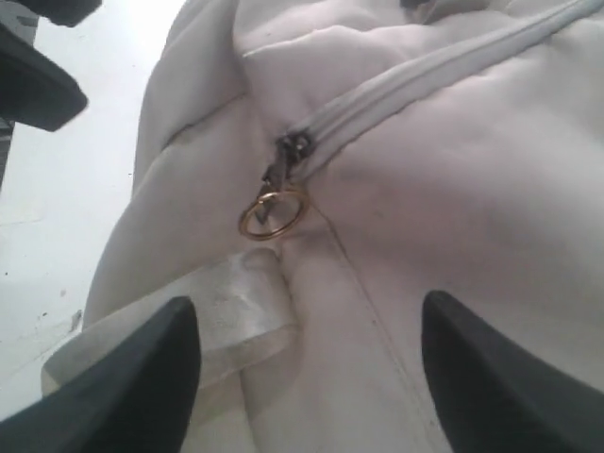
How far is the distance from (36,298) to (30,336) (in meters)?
0.027

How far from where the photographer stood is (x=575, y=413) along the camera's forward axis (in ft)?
0.215

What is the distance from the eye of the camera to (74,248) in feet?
1.119

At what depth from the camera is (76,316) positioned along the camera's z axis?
1.017 ft

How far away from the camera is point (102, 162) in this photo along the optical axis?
0.390 metres

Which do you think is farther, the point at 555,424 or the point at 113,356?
the point at 113,356

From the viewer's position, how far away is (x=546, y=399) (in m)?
0.070

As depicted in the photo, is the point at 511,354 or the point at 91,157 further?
the point at 91,157

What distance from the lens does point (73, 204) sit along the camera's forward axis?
36.5cm

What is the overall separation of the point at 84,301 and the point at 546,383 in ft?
1.004

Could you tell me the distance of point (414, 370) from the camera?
166 millimetres

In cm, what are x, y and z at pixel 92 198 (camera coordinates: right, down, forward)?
(-16.4, -0.5, 36.8)

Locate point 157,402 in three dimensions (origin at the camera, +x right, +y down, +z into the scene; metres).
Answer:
(-0.028, 0.039, 0.092)

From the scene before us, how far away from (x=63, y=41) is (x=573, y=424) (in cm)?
55.2

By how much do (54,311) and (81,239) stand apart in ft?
0.187

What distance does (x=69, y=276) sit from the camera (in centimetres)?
32.7

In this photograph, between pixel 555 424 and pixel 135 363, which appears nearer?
pixel 555 424
